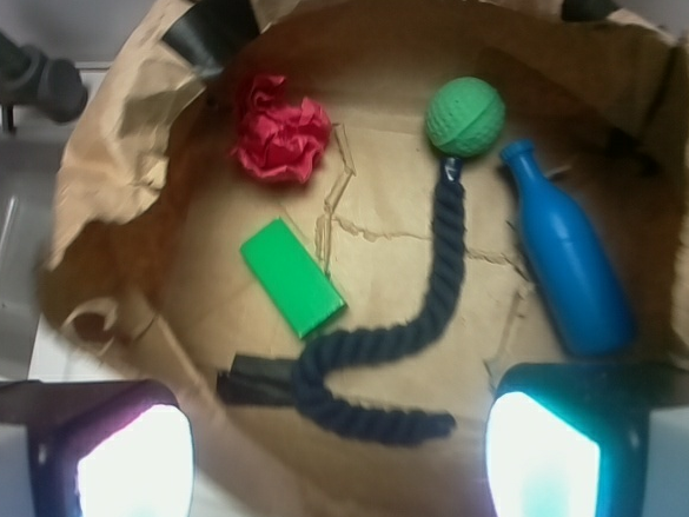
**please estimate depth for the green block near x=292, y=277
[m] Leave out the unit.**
0.195

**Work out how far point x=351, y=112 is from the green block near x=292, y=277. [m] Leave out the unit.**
0.107

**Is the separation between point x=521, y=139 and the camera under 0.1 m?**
nope

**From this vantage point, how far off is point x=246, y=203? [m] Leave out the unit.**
0.226

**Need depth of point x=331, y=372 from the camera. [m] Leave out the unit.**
0.202

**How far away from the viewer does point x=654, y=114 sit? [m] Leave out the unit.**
0.145

